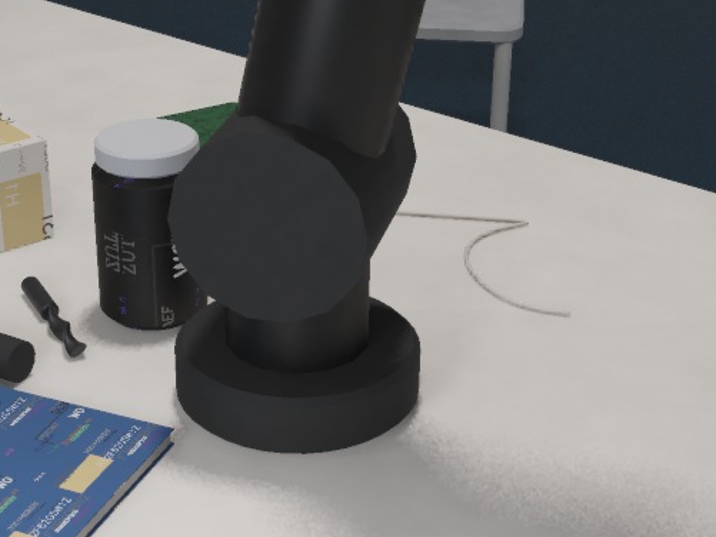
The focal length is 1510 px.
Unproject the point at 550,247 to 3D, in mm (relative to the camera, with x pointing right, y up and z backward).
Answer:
(131, 14, -1037)

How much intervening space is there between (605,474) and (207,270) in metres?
0.233

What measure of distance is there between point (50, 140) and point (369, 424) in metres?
0.499

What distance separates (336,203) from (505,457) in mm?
173

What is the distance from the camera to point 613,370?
0.892 metres

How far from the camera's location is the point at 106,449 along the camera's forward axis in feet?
2.584

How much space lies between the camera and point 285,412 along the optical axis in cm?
79.0

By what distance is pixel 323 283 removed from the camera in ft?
2.502

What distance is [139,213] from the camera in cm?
88.0

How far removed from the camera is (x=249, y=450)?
80.8cm

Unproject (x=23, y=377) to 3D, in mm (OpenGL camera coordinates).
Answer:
(-193, -63, -865)

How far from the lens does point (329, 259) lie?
2.480 feet

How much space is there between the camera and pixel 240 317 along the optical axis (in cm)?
81.2

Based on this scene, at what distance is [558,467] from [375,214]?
6.61 inches
